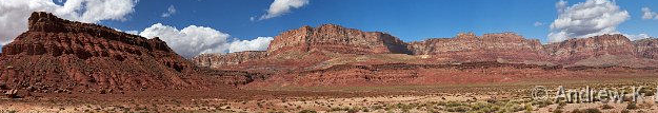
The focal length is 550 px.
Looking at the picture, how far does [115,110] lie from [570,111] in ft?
83.8

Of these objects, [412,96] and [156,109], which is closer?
[156,109]

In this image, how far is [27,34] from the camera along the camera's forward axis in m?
80.1

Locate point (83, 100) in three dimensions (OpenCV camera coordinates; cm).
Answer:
(-2016, 364, 4507)

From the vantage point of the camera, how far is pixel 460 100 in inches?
1578

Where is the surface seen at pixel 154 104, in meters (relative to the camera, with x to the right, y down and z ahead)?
(-13.26, 3.60, 41.59)

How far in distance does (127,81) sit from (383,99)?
136 feet

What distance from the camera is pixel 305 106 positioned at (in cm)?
4007

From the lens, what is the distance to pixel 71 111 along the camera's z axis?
107ft

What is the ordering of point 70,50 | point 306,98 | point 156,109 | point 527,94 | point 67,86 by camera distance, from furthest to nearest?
point 70,50
point 67,86
point 306,98
point 527,94
point 156,109

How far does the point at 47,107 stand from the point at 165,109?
763 cm

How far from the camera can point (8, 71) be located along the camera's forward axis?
219 ft

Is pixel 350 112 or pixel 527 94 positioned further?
pixel 527 94

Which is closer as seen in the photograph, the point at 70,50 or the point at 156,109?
the point at 156,109

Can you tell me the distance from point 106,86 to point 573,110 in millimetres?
61249

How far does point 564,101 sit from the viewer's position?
25623 millimetres

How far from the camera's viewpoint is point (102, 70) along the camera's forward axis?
7640 centimetres

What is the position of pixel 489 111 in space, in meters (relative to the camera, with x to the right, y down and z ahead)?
(7.30, 2.50, 24.87)

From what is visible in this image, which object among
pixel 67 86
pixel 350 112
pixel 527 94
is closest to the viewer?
pixel 350 112

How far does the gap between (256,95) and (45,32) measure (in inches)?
1512

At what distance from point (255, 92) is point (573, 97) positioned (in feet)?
172

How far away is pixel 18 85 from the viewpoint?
63.2 metres

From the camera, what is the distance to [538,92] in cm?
4572
